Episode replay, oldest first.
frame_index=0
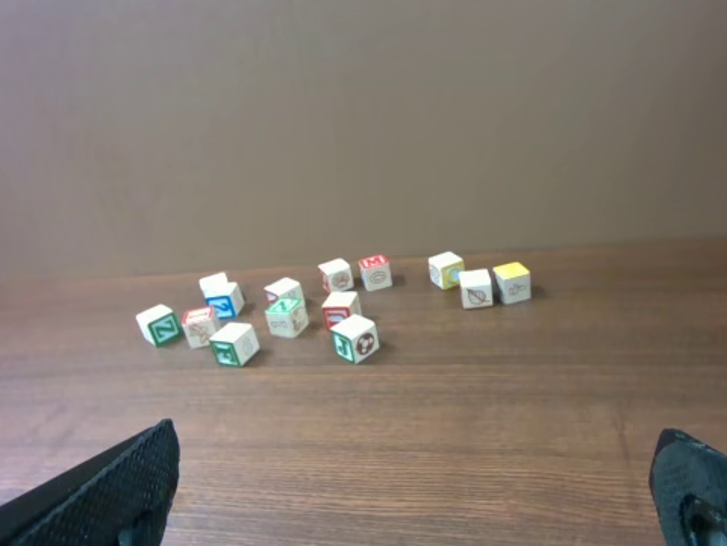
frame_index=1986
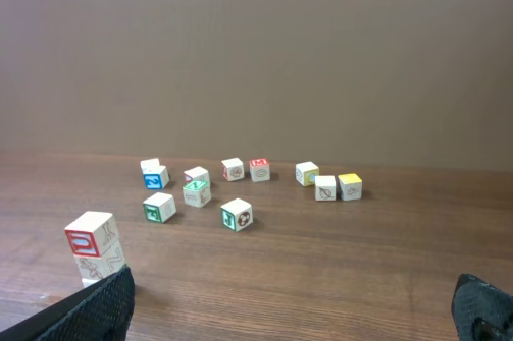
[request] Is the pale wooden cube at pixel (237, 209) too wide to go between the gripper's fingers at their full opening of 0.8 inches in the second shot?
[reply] Yes
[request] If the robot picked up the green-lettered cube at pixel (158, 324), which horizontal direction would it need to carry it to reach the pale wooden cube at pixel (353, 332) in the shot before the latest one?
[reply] Right
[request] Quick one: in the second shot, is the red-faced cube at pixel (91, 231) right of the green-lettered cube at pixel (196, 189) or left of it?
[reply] Left
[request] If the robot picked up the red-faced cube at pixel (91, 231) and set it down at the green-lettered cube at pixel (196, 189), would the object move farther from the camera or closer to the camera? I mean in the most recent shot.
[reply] Farther
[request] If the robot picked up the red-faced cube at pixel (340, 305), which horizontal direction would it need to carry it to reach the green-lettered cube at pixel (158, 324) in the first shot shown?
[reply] Left
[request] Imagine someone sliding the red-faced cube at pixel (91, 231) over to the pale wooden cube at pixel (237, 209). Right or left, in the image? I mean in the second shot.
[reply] Right
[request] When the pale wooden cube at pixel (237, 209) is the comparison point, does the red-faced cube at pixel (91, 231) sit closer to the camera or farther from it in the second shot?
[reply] Closer
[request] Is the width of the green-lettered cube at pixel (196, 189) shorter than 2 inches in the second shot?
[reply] Yes
